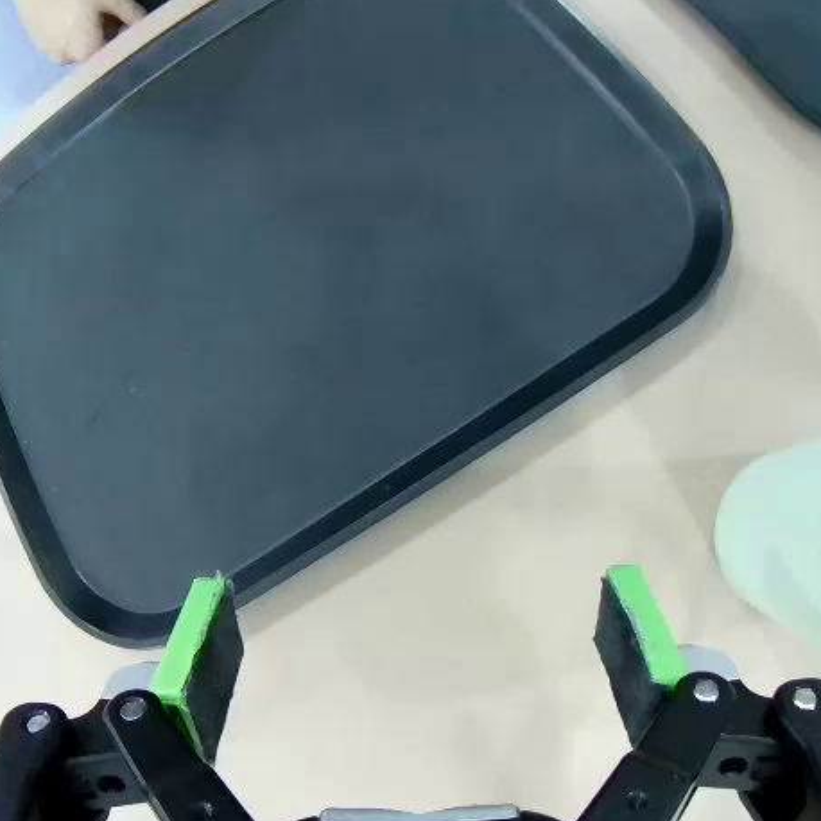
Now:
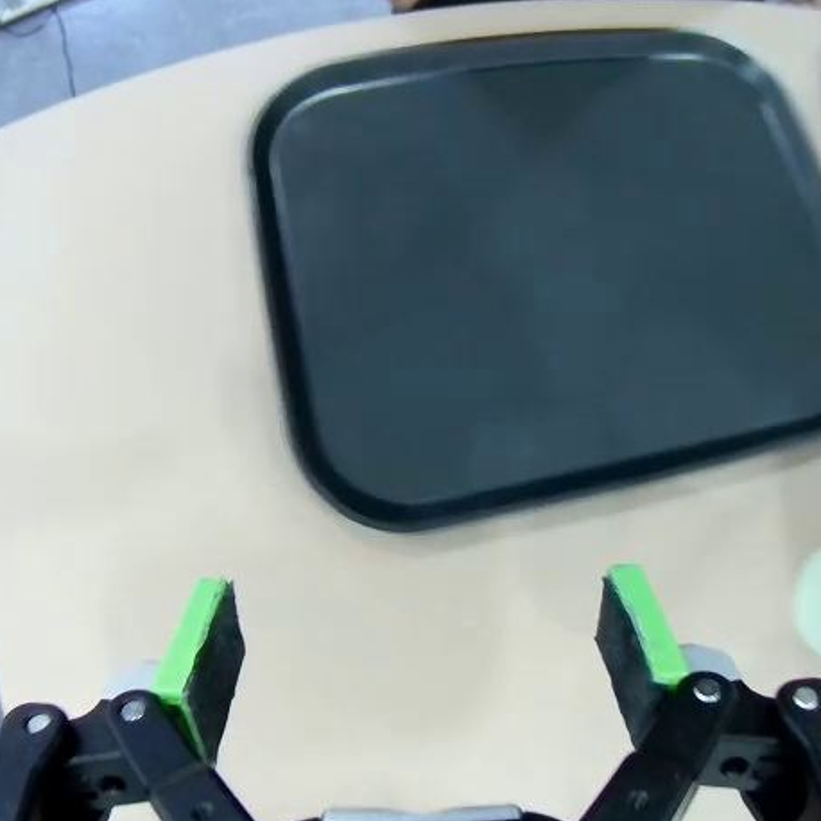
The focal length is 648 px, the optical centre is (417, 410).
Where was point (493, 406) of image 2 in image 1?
[222, 466]
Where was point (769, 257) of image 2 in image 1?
[519, 132]
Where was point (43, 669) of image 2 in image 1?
out of view
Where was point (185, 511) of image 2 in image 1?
[6, 674]
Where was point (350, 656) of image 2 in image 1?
hidden
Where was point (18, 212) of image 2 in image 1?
out of view
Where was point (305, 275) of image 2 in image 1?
[16, 401]
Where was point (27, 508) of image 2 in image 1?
out of view
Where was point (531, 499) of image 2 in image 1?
[293, 562]
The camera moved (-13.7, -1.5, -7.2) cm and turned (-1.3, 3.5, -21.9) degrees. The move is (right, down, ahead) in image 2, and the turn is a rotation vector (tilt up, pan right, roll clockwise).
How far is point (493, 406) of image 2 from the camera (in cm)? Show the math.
Match in image 1: (222, 466)
Lens distortion: small
Corrected for the turn = (222, 466) rotated by (1.3, -3.5, 21.9) degrees = (175, 367)
Shift in x = 175 − 493 = -318 px
Pixels from centre = 175 − 417 = -242 px
Depth = (focal length × move right − pixels from centre × move ahead) ÷ shift = (648 × (-13.7) − (-242) × (-7.2)) ÷ (-318) = (-8877.6 − 1742.4) ÷ (-318) = -10620 ÷ (-318) = 33.4 cm
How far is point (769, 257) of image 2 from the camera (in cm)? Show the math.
Match in image 1: (519, 132)
Lens distortion: too large to triangulate
Depth by eye ≈ 33.9 cm
